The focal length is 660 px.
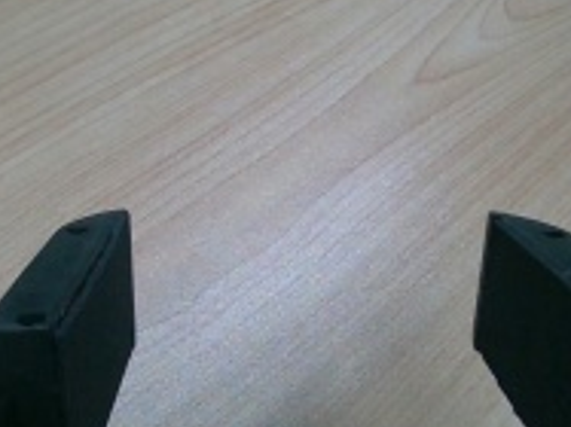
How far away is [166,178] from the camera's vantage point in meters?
0.17

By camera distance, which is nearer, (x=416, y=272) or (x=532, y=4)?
(x=416, y=272)

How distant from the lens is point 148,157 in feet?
0.56

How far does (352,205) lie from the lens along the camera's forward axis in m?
0.16

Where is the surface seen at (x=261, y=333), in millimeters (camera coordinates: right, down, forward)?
(-5, 26, 141)

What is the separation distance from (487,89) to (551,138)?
2.3cm

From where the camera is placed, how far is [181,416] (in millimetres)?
128

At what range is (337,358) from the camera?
138 millimetres

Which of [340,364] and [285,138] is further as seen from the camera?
[285,138]

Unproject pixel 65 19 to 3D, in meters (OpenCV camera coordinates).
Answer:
(-0.069, -0.061, 0.204)

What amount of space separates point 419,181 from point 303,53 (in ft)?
0.19

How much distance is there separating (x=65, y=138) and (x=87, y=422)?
4.39 inches

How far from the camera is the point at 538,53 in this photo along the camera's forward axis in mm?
204

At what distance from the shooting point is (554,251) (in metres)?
0.09

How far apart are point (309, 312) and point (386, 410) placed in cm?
2.6

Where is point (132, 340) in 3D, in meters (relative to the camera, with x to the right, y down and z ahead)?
(-0.024, 0.020, 0.101)

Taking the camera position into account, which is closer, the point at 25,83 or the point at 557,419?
the point at 557,419

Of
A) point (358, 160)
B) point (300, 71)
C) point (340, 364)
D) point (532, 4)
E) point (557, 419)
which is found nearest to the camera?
point (557, 419)

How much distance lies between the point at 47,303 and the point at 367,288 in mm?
90

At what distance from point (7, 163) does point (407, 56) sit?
0.12m

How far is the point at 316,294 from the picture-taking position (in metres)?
0.15

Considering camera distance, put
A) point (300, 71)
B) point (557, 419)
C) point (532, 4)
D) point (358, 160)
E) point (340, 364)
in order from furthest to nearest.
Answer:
point (532, 4) → point (300, 71) → point (358, 160) → point (340, 364) → point (557, 419)

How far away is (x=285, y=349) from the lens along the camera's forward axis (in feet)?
0.46
